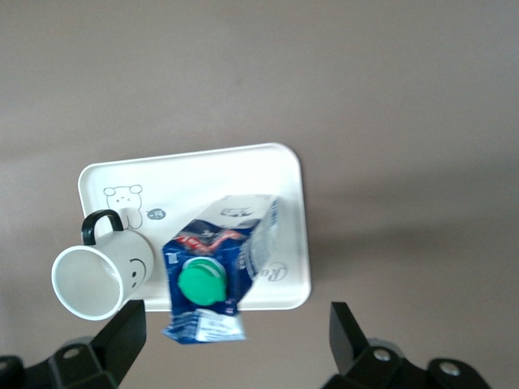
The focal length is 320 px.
- Is the gripper going to be short of the carton at [215, 267] even after moving 10 centimetres in the direction it points? Format: JSON
- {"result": false}
- In this picture, the carton at [215, 267] is left of the gripper or right? Format: JSON
- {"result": "left"}
- Tell me whether the carton at [215, 267] is above or below the gripper axis in the wrist view, and how far. Measure in centimetres. Format: JSON Count down as positive.
- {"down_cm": -0.2}
